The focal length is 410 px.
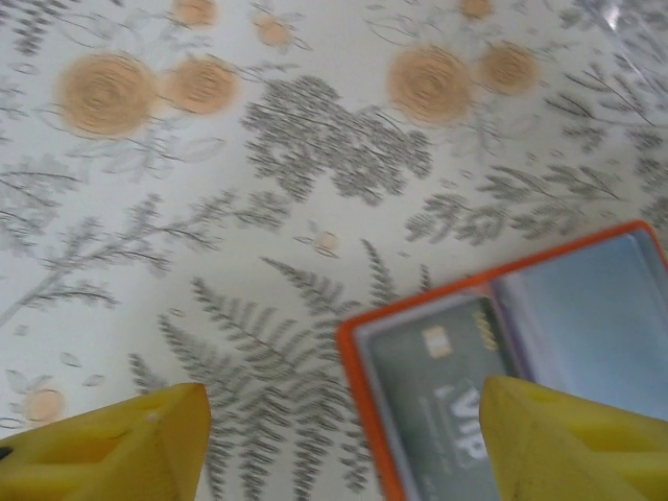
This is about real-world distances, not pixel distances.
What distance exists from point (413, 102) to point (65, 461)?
182 mm

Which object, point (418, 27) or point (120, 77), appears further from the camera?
point (418, 27)

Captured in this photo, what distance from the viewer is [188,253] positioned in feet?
0.55

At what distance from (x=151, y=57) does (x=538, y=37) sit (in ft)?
0.62

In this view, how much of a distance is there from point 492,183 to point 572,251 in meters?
0.05

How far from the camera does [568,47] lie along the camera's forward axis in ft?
0.68

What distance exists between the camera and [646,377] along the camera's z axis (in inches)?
6.59

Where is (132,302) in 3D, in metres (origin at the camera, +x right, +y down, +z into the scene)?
(-0.083, 0.020, 0.162)

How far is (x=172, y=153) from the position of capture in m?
0.17

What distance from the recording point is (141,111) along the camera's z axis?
0.18 metres

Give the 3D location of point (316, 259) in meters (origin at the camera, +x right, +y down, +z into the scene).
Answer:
(-0.009, 0.003, 0.173)

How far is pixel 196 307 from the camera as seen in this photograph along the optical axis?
0.540 ft

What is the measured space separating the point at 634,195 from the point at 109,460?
230 millimetres

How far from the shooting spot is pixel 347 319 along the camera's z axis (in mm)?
170

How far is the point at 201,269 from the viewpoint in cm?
16.7

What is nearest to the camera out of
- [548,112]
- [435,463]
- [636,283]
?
[435,463]

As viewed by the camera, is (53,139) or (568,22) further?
(568,22)

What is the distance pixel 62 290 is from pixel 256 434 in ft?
0.32

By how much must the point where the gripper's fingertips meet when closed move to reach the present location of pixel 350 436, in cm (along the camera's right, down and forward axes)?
(0.3, 4.0, 6.8)

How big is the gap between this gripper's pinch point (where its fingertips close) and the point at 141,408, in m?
0.04

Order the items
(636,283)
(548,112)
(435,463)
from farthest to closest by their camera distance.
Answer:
1. (548,112)
2. (636,283)
3. (435,463)

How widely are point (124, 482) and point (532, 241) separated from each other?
0.18 meters

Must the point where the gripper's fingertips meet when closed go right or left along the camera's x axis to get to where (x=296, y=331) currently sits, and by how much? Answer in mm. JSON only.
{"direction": "left", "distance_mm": 18}

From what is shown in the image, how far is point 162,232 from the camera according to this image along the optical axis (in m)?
0.17

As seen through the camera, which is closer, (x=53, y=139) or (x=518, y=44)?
(x=53, y=139)

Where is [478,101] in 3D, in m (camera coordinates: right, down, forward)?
(0.068, -0.072, 0.195)

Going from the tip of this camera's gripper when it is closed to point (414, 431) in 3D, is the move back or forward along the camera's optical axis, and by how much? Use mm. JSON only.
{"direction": "forward", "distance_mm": 62}
